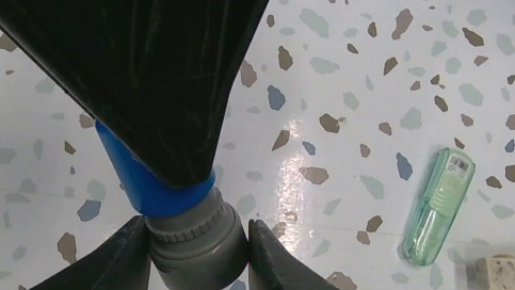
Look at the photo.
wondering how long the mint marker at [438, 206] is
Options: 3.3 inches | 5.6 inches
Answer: 3.3 inches
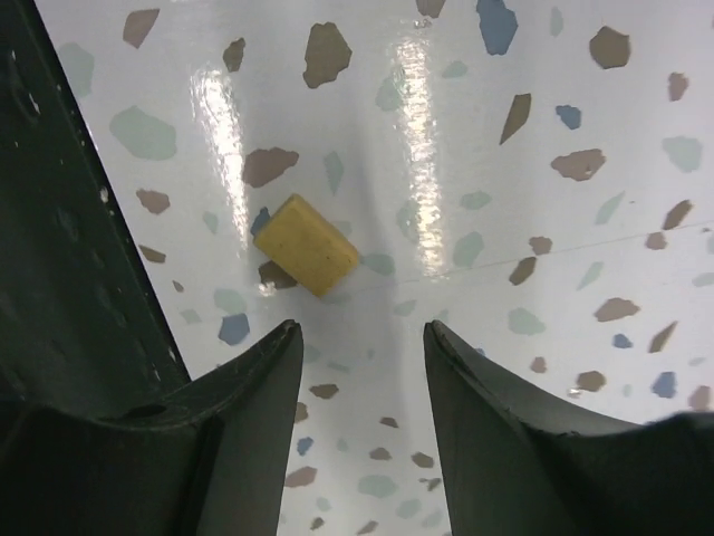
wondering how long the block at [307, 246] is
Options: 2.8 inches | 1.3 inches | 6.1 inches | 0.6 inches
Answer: 1.3 inches
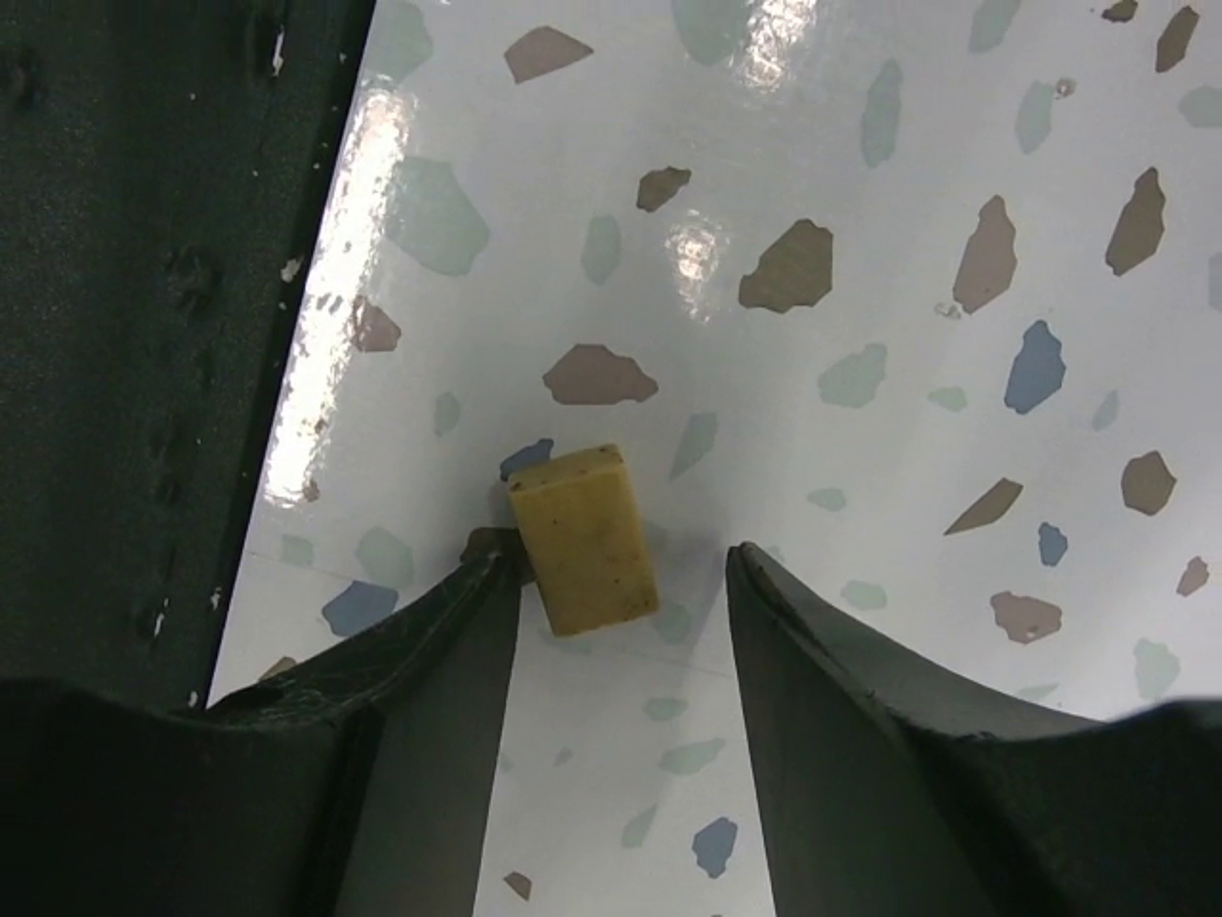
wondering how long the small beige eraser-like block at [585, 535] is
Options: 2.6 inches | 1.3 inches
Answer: 1.3 inches
